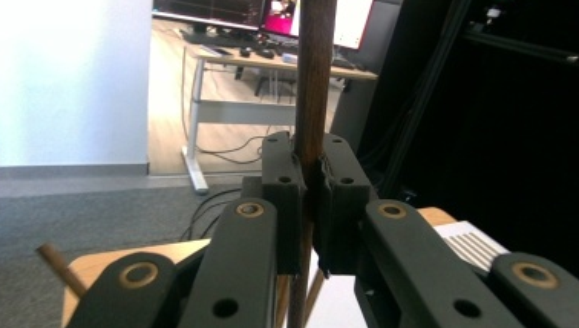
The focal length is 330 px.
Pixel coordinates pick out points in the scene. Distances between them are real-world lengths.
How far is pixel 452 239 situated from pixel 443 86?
1141 mm

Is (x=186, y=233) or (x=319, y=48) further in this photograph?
(x=186, y=233)

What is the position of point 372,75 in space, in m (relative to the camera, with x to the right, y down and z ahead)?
(0.459, -0.485, 1.843)

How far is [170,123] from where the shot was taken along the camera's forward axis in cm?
248.1

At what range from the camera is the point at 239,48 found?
162.1 cm

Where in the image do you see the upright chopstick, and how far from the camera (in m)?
(313, 80), 0.085 m

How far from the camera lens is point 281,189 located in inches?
3.20

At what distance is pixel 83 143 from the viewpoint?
1.561 m

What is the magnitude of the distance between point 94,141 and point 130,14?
2.048ft

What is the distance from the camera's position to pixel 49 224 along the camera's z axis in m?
1.321

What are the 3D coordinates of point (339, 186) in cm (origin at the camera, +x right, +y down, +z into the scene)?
(1.2, 0.5, 8.1)

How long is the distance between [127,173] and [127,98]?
0.407 m

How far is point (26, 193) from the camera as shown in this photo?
1.450m

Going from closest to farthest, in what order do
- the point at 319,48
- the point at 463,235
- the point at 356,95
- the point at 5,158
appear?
the point at 319,48 < the point at 463,235 < the point at 5,158 < the point at 356,95

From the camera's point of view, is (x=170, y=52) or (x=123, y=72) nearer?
(x=123, y=72)

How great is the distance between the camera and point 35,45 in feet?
4.237

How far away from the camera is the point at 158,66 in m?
3.303

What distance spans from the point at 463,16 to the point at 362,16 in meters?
0.610
